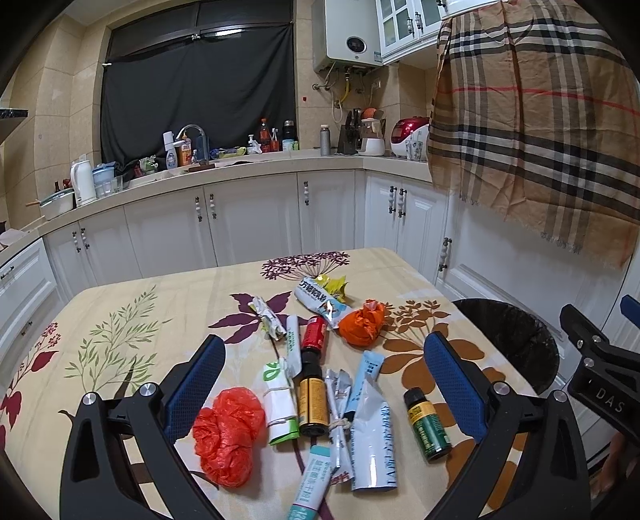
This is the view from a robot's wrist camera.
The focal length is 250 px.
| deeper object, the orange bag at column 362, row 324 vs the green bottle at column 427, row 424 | The orange bag. |
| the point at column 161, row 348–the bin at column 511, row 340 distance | 0.65 m. |
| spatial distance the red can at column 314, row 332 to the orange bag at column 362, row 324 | 0.05 m. |
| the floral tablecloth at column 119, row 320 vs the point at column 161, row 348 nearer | The point at column 161, row 348. |
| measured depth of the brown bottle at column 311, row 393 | 0.19 m. |
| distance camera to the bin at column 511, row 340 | 0.41 m. |
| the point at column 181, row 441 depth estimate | 0.15 m. |
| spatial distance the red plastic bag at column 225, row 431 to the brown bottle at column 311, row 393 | 0.08 m. |
